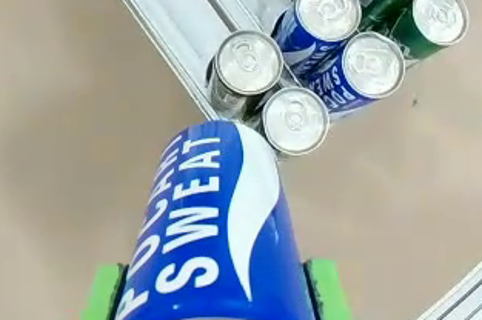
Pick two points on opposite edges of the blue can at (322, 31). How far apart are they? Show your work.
Real span ~ 4.7 cm
Endpoints: (295, 4), (338, 47)
Apparent span = sqrt((338 - 295)**2 + (47 - 4)**2) = 61 px
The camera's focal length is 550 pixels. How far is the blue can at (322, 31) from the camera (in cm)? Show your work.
Depth = focal length * real span / apparent span = 550 * 4.7 / 61 = 42.4 cm
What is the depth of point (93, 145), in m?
0.521
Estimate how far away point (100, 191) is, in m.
0.515
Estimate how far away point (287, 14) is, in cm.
44.2
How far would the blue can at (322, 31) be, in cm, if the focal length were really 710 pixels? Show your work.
Depth = focal length * real span / apparent span = 710 * 4.7 / 61 = 54.7 cm
